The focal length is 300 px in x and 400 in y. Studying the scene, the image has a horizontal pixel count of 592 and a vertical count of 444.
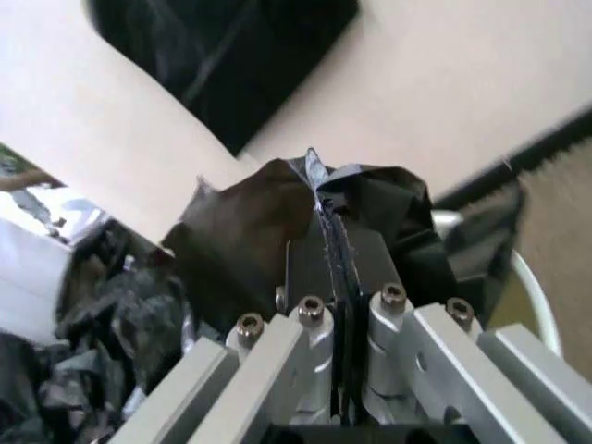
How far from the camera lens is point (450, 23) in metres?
0.44

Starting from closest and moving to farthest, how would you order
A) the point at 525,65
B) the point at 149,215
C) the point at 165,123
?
the point at 525,65, the point at 165,123, the point at 149,215

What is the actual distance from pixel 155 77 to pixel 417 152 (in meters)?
0.49

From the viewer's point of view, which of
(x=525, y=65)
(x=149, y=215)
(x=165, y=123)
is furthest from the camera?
(x=149, y=215)

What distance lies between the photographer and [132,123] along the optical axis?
1.970ft

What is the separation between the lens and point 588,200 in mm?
485

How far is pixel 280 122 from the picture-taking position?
1.861 ft

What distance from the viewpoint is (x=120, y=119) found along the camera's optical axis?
597 millimetres

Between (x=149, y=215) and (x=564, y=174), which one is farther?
(x=149, y=215)

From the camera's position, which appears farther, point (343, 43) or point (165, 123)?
point (165, 123)

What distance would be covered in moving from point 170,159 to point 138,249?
601 millimetres

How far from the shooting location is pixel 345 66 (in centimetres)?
49.1

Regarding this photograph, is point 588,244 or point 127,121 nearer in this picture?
point 588,244

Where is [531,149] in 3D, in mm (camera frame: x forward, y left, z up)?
(547, -439, 104)

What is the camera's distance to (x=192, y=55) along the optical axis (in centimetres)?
47.1

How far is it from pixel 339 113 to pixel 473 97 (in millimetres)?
225

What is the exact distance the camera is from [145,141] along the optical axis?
2.056 ft

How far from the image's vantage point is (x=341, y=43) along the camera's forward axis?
470 millimetres

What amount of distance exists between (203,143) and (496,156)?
57.6 cm

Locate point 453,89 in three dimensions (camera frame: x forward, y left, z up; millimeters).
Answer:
(496, -267, 169)

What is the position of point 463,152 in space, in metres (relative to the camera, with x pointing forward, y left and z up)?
(0.569, -0.326, 0.104)

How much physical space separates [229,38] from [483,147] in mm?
476

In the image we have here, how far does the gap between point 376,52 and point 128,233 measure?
101.8 centimetres
